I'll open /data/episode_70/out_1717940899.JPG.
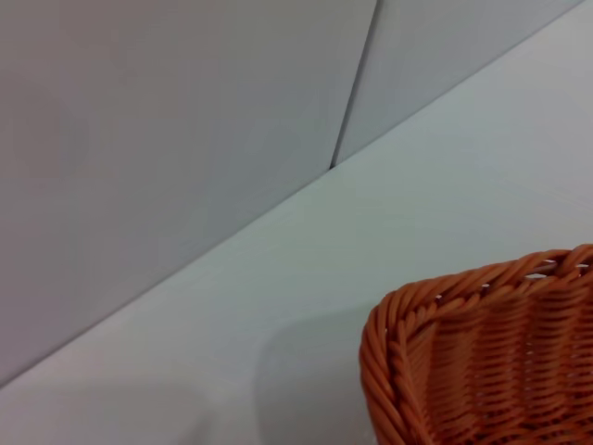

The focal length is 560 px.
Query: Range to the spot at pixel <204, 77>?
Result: 22.3 cm
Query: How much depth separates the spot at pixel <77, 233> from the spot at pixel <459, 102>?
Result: 20.0 cm
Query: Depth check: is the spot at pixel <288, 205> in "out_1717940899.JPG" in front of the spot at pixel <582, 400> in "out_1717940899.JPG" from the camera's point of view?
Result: no
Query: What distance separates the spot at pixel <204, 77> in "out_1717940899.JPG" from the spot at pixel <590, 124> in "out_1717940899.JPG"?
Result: 33.8 cm
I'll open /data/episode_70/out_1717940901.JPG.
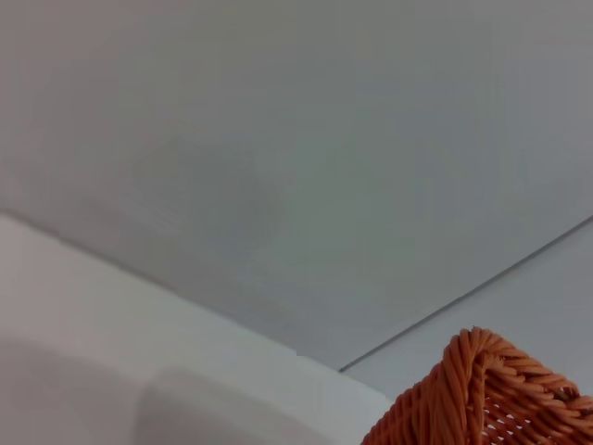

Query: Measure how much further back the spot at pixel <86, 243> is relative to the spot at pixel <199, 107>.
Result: 5.4 cm
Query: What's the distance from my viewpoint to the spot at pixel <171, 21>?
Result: 25.7 cm
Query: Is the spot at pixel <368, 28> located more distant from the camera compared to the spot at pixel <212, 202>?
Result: no
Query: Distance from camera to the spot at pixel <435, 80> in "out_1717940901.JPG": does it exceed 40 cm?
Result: no
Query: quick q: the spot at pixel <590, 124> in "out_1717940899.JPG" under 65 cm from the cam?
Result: yes
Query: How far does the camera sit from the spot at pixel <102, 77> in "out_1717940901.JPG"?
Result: 26.8 cm
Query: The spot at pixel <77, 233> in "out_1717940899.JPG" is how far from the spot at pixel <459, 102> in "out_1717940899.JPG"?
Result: 30.9 cm
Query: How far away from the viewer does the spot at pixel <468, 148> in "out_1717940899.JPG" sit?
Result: 40.1 cm
